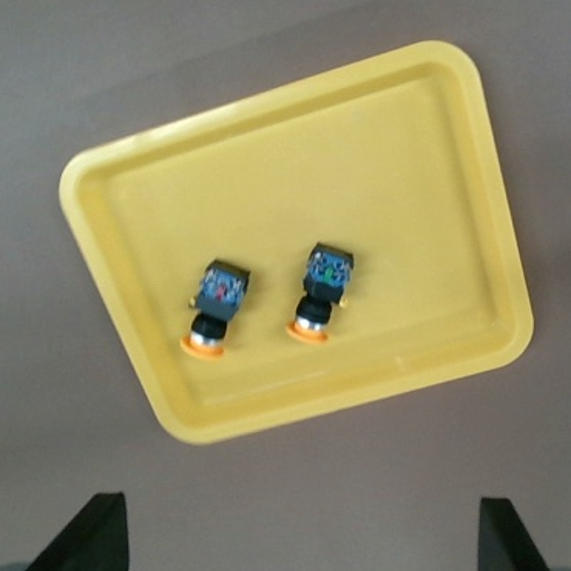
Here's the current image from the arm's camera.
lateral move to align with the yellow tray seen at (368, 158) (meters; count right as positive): 0.03
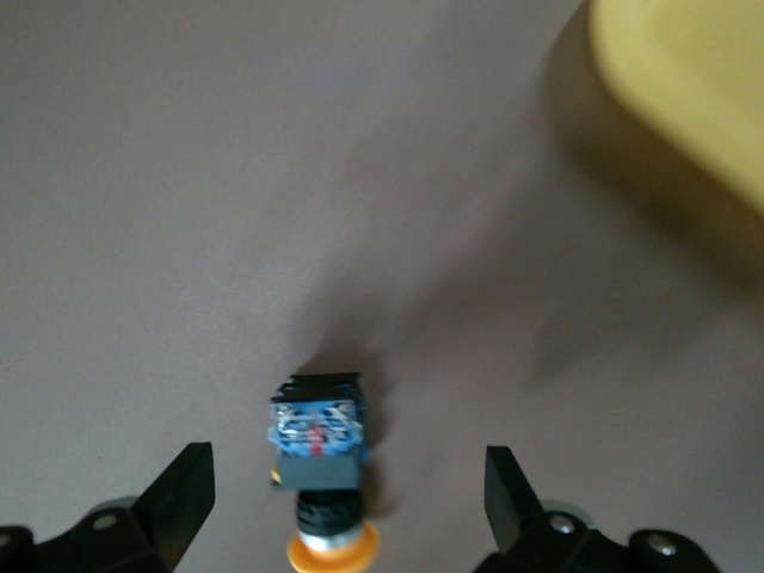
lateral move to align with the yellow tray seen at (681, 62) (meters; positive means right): 0.12
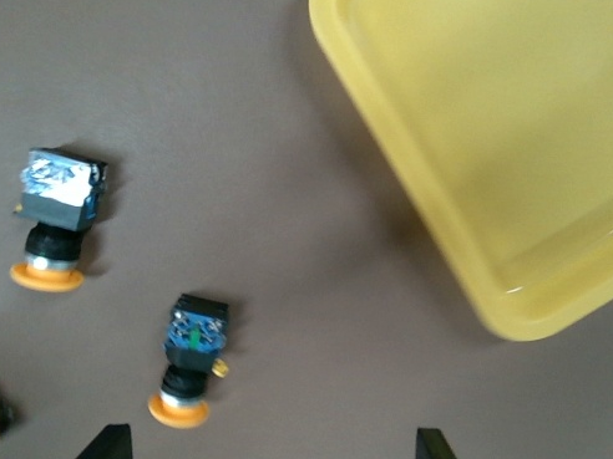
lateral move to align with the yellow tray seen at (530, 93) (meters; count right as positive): 0.15
